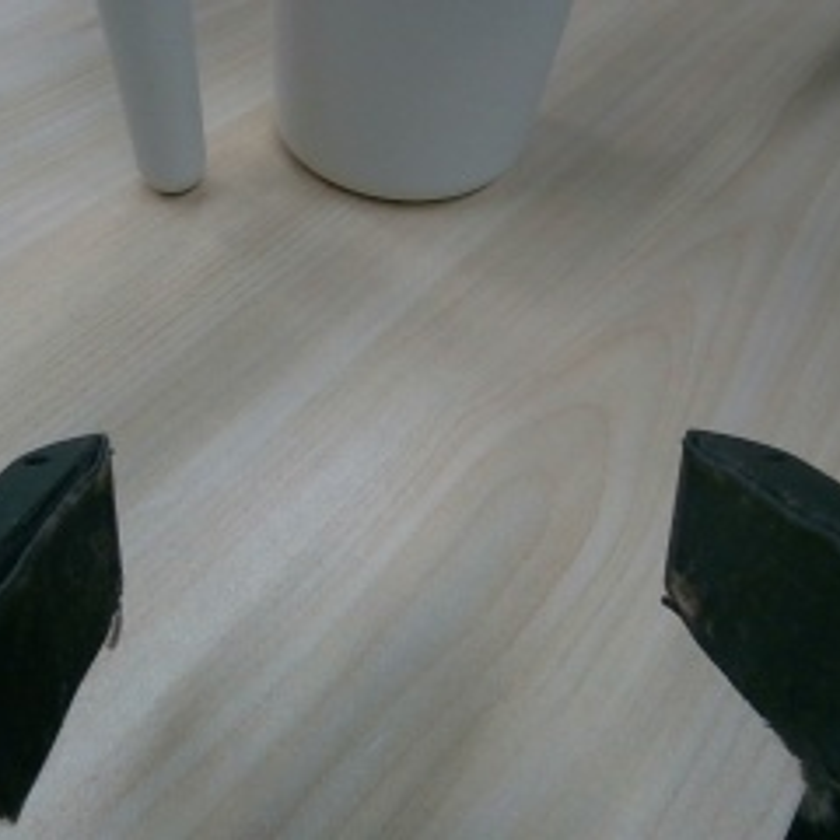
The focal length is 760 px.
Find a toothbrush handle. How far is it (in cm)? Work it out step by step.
Pixel: (159, 120)
Edges: (123, 98), (196, 90)
Apparent span = sqrt((196 - 123)^2 + (98 - 90)^2) = 73 px
Actual span ≈ 1.6 cm
Depth = focal length * actual span / apparent span = 760 * 1.6 / 73 = 16.7 cm
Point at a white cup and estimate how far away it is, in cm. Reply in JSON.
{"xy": [411, 78], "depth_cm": 16.9}
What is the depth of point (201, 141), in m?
0.187
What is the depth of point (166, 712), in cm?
12.3
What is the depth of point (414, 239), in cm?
19.2
